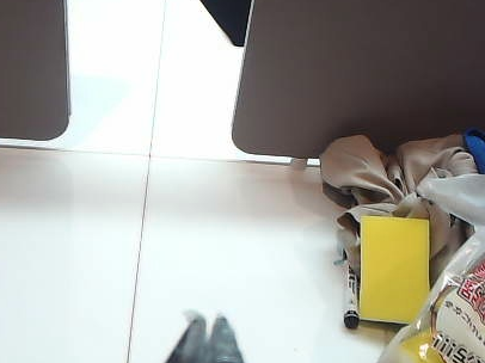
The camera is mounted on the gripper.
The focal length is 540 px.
In this picture, how far from the camera is the yellow sponge located at column 394, row 242? No need to be exact. Reply in plain English.
The estimated depth of the yellow sponge located at column 394, row 242 from the camera is 56 centimeters.
How long would the yellow sponge located at column 394, row 242 be if I held it up to a ruler? No need to be exact. Reply in plain English.
Based on the photo, the length of the yellow sponge located at column 394, row 242 is estimated at 10 centimeters.
Can you estimate how wide the yellow sponge located at column 394, row 242 actually is? No need to be exact. Reply in plain English.
The breadth of the yellow sponge located at column 394, row 242 is about 7 centimeters.
Can you tell how far the grey divider located at column 397, row 30 is from the camera? No need to be exact. Reply in plain English.
The camera sees the grey divider located at column 397, row 30 at a depth of 62 centimeters.
